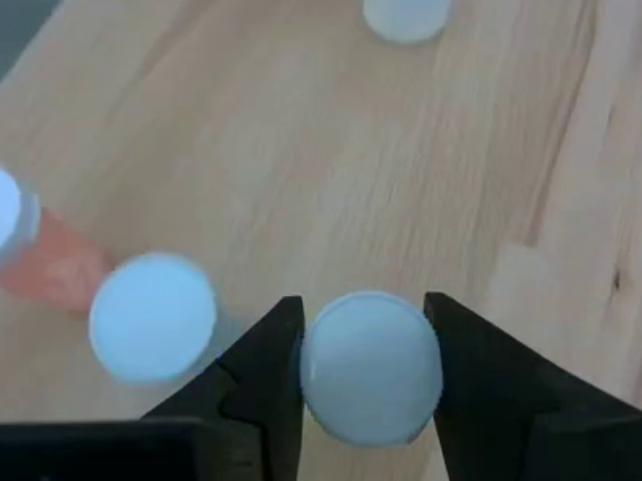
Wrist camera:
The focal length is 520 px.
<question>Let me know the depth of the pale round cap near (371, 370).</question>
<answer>3.5 inches.</answer>
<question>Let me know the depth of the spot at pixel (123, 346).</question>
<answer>3.9 inches.</answer>
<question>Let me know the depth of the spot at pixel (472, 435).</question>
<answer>3.2 inches.</answer>
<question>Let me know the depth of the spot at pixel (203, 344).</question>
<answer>4.0 inches.</answer>
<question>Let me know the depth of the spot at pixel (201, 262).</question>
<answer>6.8 inches.</answer>
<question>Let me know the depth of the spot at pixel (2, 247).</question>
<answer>4.3 inches.</answer>
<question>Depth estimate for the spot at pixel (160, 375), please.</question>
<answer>3.9 inches.</answer>
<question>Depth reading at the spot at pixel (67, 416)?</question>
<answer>6.1 inches.</answer>
